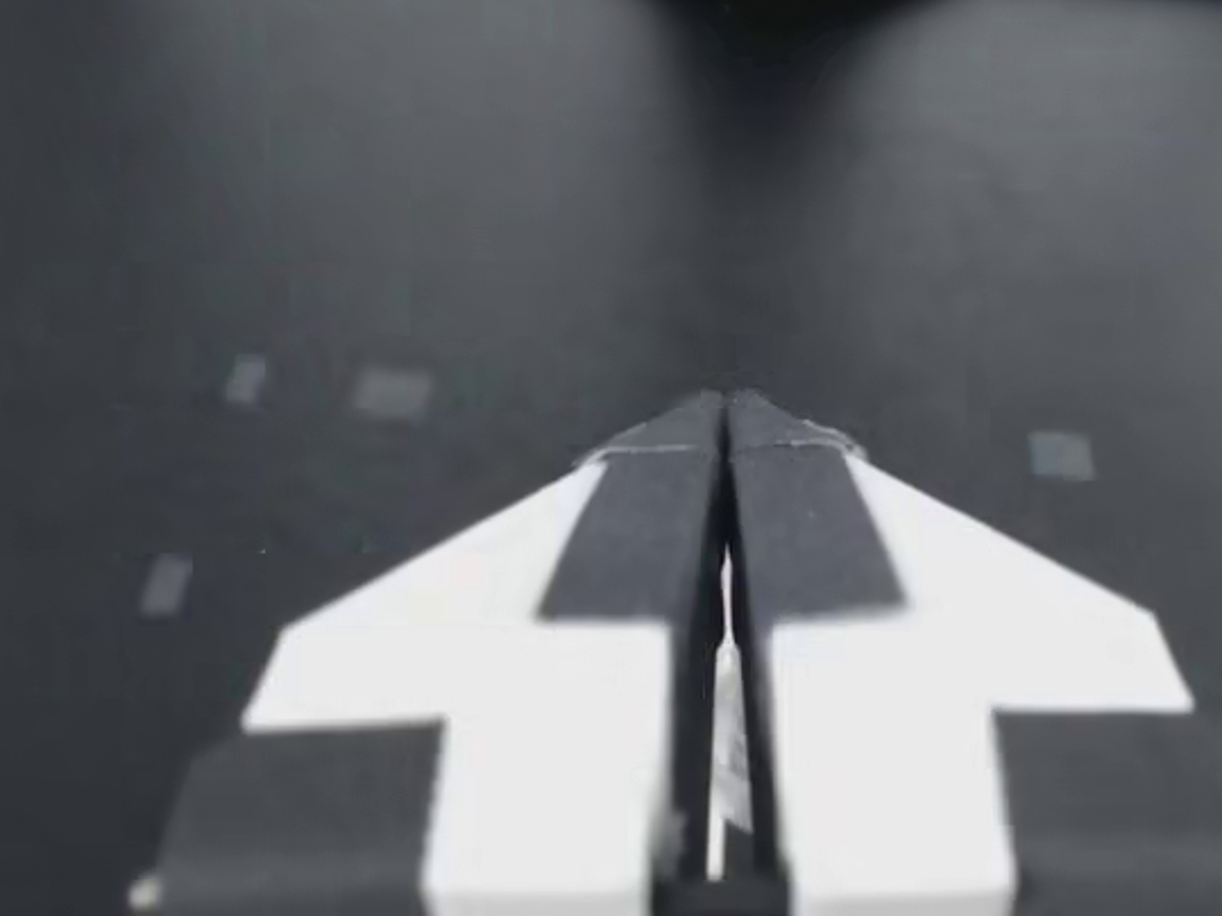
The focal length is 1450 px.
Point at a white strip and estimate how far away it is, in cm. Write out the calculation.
Pixel: (168, 577)
Endpoints: (156, 618), (177, 555)
Span in the image = √((177 − 156)² + (618 − 555)²) = 66 px
Real span ≈ 1.9 cm
Depth = focal length × real span / span in the image = 1450 × 1.9 / 66 = 41.7 cm
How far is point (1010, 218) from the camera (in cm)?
54.0
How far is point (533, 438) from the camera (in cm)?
44.9
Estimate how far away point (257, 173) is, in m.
0.527
